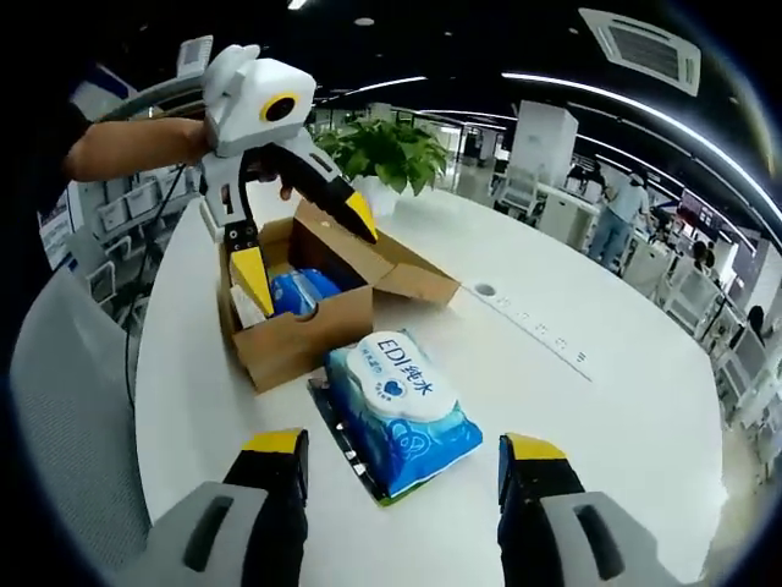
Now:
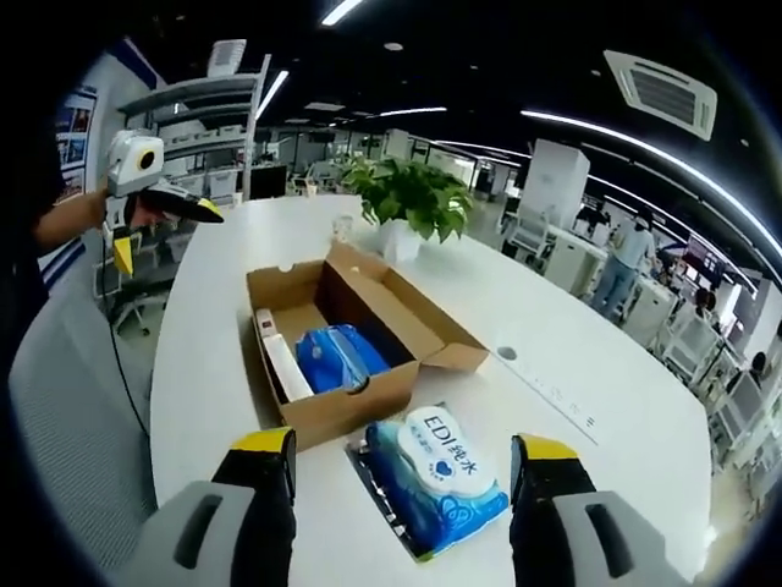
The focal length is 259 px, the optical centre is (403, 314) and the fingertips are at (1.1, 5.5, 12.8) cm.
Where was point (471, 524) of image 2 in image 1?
[430, 457]
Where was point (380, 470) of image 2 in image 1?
[338, 402]
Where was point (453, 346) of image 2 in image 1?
[406, 268]
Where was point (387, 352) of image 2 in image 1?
[345, 286]
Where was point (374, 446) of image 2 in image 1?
[330, 376]
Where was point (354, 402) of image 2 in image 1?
[307, 331]
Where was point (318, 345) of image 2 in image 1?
[280, 287]
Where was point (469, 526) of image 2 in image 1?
[430, 460]
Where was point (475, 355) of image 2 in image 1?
[441, 284]
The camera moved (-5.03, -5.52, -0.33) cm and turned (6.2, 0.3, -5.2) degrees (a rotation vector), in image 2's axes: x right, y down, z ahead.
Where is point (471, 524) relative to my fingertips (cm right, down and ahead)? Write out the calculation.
Same point in image 1: (430, 457)
Lens distortion: too large to triangulate
Depth by eye ≈ 16.5 cm
Right of the camera ≈ 5.9 cm
Down from the camera ≈ 18.3 cm
From the fingertips = (right, down, depth) - fingertips = (5.9, 18.3, 16.5) - (1.1, 5.5, 12.8) = (4.8, 12.8, 3.7) cm
Between the fingers? no
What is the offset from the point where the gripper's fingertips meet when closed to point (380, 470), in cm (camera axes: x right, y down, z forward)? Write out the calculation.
Same point in image 1: (338, 402)
Lens distortion: large, but it has little effect on this depth
Corrected for the turn = (338, 402) rotated by (-6.2, -0.3, 5.2) degrees = (324, 428)
Parallax in x = 324 - 380 = -56 px
Pixels from centre = 324 - 403 = -79 px
Depth = (focal length × move right - pixels from centre × move ahead) / parallax = (259 × (-5.03) - (-79) × (-0.33)) / (-56) = (-1302.77 - 26.07) / (-56) = -1328.84 / (-56) = 23.7 cm
Right of the camera ≈ -2.4 cm
Down from the camera ≈ 16.4 cm
From the fingertips = (right, down, depth) - fingertips = (-2.4, 16.4, 23.7) - (1.1, 5.5, 12.8) = (-3.5, 10.9, 10.9) cm
Between the fingers? no
